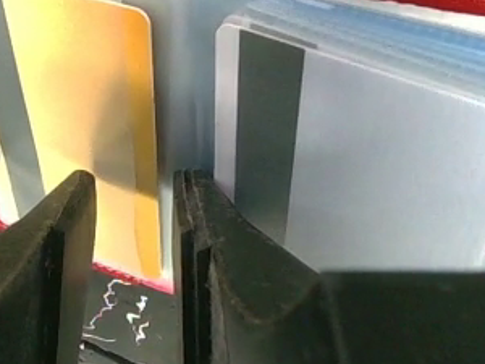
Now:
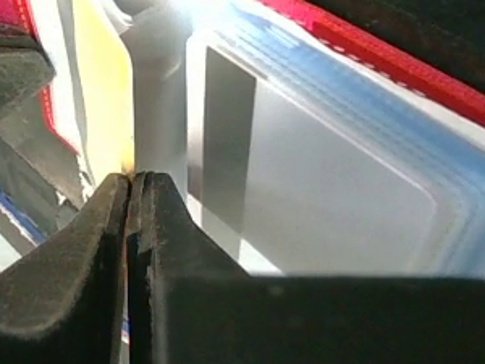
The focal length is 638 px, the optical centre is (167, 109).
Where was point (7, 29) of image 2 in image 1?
out of view
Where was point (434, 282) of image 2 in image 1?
on the gripper
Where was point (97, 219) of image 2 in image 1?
on the gripper
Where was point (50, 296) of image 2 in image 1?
on the gripper
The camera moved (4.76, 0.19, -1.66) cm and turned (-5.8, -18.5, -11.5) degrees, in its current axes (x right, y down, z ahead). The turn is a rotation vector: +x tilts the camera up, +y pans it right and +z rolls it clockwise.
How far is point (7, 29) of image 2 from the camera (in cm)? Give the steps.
Same point in image 1: out of view, so can't triangulate
Depth by eye ≈ 19.7 cm
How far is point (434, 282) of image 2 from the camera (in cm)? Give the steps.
Same point in image 1: it moves with the camera, so can't triangulate
Depth by eye ≈ 3.5 cm
